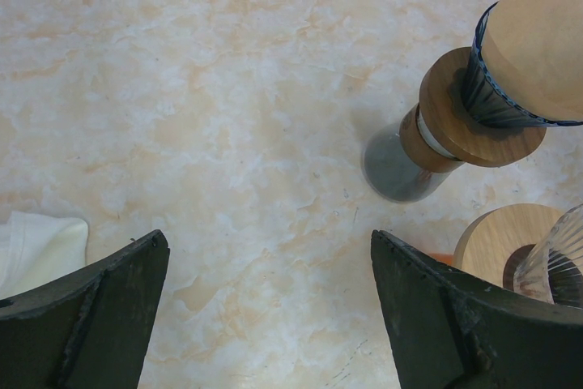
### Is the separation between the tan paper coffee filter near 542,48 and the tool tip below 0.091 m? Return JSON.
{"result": false}

